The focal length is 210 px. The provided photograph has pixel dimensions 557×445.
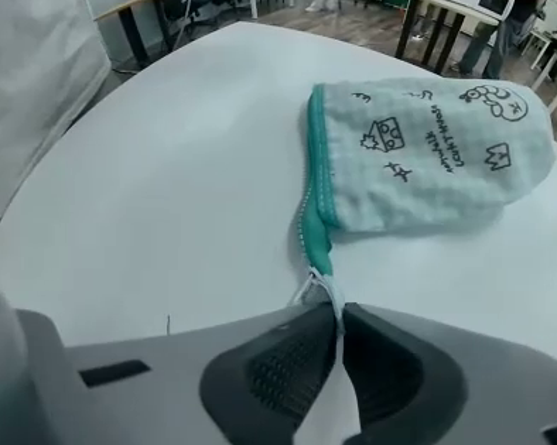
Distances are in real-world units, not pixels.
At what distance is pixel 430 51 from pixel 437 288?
8.775 ft

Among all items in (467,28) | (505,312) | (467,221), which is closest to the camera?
(505,312)

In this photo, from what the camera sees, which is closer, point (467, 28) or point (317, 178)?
point (317, 178)

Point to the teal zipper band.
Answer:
(313, 192)

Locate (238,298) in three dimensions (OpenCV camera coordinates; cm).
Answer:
(-2.4, 4.4, 12.7)

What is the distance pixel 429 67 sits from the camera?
1528 mm

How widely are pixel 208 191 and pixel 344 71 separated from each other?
0.213 metres

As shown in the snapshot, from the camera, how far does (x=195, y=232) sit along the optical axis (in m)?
0.150

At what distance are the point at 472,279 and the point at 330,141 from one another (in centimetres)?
14.3

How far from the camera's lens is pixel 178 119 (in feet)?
0.681

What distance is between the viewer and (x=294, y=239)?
0.137 meters

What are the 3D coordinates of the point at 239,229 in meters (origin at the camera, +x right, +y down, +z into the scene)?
(-0.026, 0.005, 0.146)

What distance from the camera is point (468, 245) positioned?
0.113 meters

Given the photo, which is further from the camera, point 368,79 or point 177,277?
point 368,79

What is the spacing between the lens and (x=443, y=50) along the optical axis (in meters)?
1.138

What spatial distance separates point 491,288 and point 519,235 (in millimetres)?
63

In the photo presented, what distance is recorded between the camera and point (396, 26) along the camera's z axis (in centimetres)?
211.7

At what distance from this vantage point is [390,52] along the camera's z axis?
171.6 centimetres
